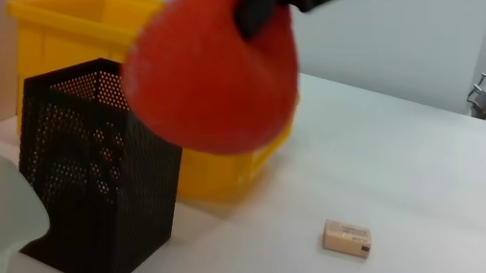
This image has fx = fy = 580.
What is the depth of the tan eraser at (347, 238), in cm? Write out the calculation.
True size ~ 3.2 cm
Edge pixels: (324, 233), (370, 244)
Size in the image = sqrt((370 - 324)**2 + (244 - 233)**2) = 47 px
Distance = focal length * true size / size in the image = 580 * 3.2 / 47 = 39.5 cm
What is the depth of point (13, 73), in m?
0.540
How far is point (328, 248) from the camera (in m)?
0.414
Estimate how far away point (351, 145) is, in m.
0.613
